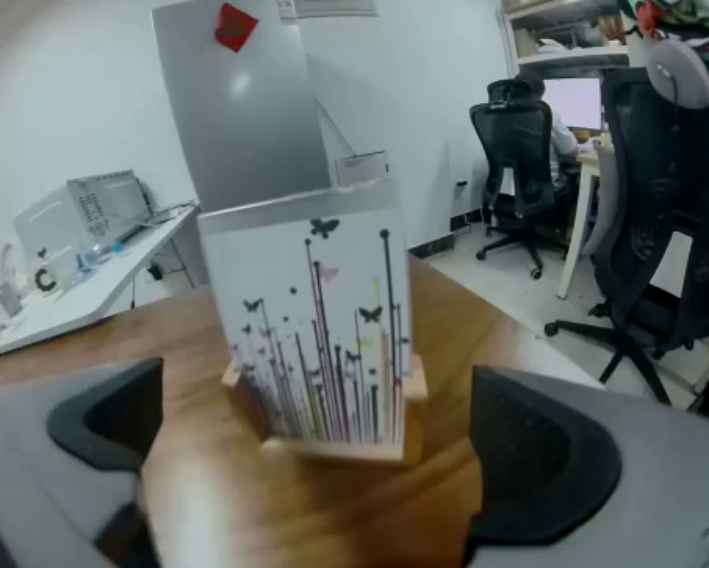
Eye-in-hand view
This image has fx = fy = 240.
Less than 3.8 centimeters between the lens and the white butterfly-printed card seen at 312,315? Nope.
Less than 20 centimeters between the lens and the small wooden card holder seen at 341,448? Yep.
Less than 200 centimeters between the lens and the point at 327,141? Yep.
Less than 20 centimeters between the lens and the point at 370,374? Yep.
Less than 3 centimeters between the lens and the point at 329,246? Nope.
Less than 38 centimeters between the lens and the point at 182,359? Yep.
